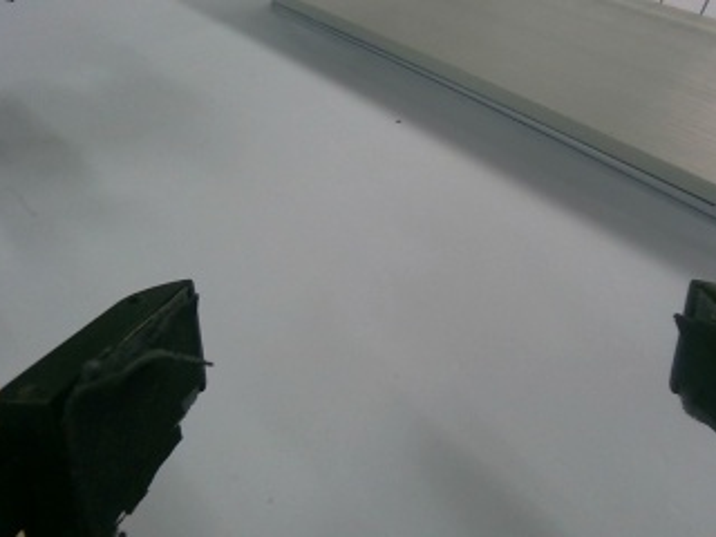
- please estimate depth for the spot at [332, 233]
I need it in centimetres. Use a full sentence.
- Measured from the camera, the spot at [332, 233] is 22.5cm away.
- Compared with the spot at [253, 484], is the spot at [171, 356] closer to the camera? Write 1 for yes and 0 for no.
- 1
- Distance of the spot at [538, 334] relative to the spot at [90, 459] in centimetres? Use a full sentence.
- Going straight from the spot at [90, 459] to the spot at [538, 334] covers 15.7cm.
